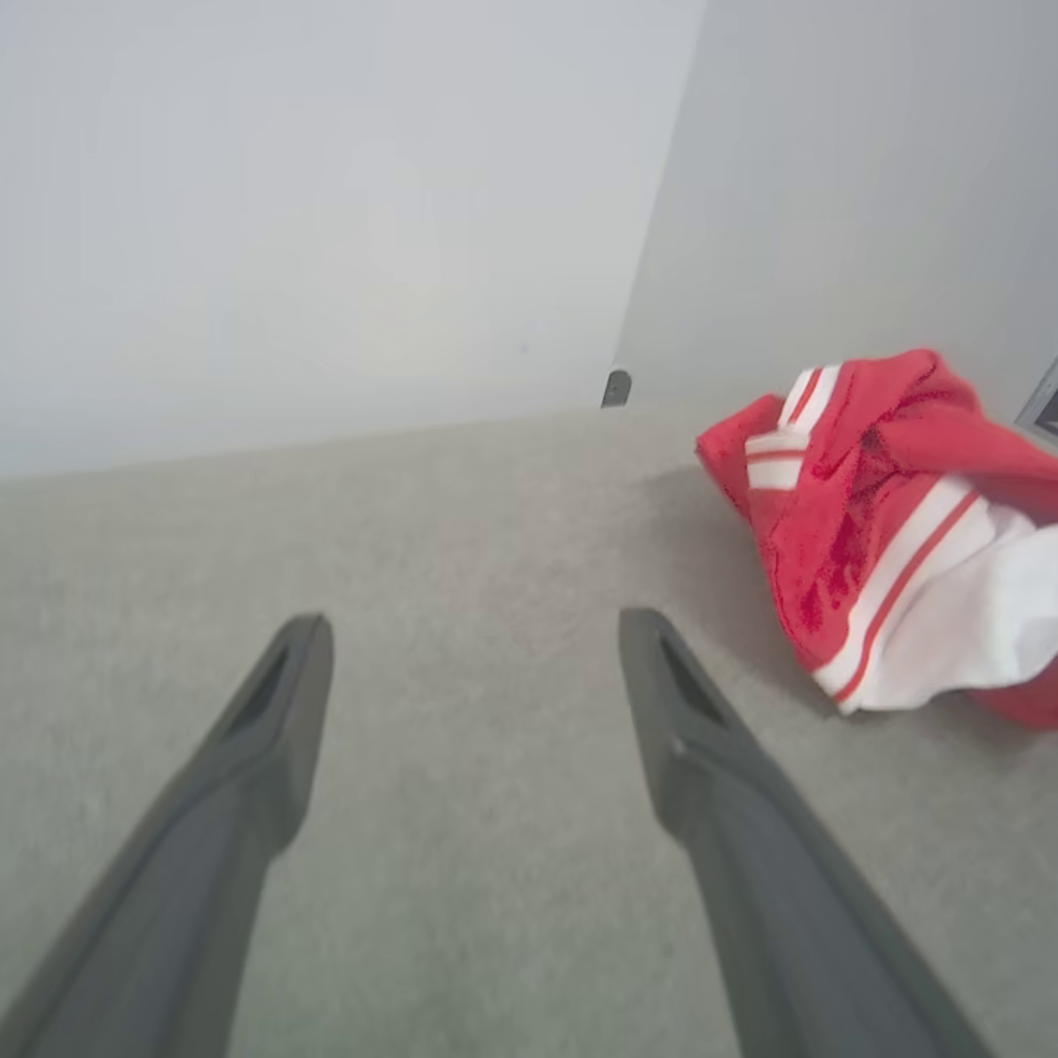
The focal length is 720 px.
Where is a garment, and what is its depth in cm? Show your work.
Position in the image: (982, 567)
Edges: (873, 709), (1036, 449)
Apparent span = sqrt((1036 - 873)**2 + (709 - 449)**2) = 307 px
Physical span ~ 10.1 cm
Depth = focal length * physical span / apparent span = 720 * 10.1 / 307 = 23.7 cm
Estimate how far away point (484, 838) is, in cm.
19.1
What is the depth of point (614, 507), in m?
0.317
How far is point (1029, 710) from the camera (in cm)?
24.4
